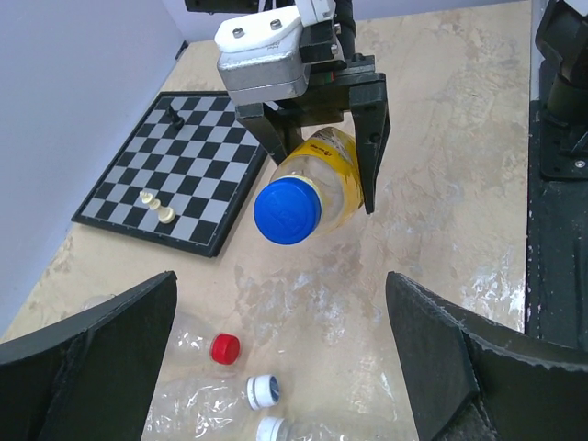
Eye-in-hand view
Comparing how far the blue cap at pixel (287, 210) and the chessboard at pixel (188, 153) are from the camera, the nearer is the blue cap.
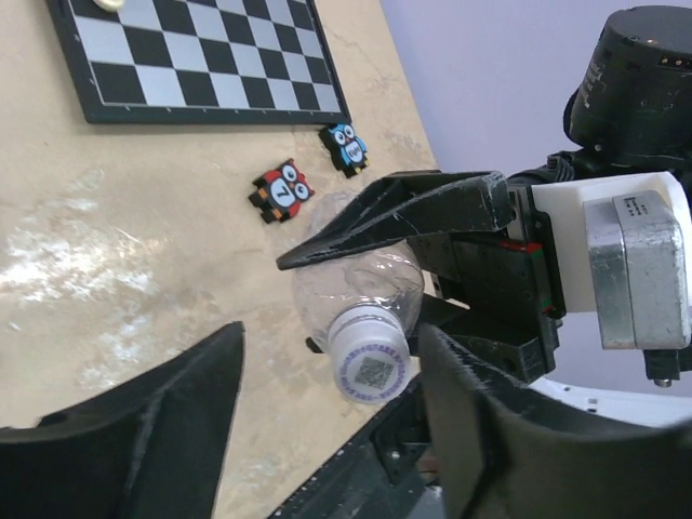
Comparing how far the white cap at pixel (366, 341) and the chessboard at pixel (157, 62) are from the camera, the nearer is the white cap.
